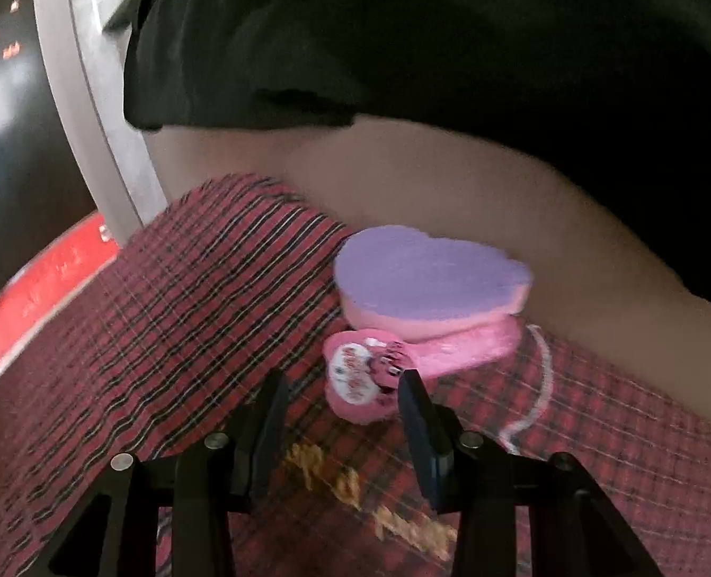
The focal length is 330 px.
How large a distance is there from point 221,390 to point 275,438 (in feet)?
0.29

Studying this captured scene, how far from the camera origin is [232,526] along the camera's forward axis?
111 mm

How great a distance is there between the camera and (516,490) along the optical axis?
2.55 inches

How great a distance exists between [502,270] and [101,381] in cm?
26.4

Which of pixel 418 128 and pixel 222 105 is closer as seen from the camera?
pixel 418 128

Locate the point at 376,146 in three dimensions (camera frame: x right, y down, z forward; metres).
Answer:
(0.014, -0.089, 0.190)

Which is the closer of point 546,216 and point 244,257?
point 546,216

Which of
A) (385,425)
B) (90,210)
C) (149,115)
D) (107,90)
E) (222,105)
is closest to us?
(385,425)

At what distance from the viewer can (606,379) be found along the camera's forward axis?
14.7 centimetres

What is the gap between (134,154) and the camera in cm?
46.4

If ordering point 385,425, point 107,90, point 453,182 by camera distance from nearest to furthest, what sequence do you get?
point 385,425 < point 453,182 < point 107,90

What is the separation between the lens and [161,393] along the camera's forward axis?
162 millimetres

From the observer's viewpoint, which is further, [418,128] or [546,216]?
[418,128]

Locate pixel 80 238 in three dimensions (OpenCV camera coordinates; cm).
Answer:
(-147.1, -27.9, 127.4)

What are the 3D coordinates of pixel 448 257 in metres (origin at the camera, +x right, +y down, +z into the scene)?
(0.053, -0.018, 0.179)

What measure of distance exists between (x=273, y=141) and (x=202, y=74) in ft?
0.28

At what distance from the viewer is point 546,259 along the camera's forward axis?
158 mm

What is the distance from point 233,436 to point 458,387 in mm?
118

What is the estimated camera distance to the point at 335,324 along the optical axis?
0.629 feet

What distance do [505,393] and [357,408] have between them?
79 millimetres

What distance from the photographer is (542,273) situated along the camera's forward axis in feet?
0.54

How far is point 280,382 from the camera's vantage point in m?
0.11

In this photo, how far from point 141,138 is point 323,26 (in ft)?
1.69
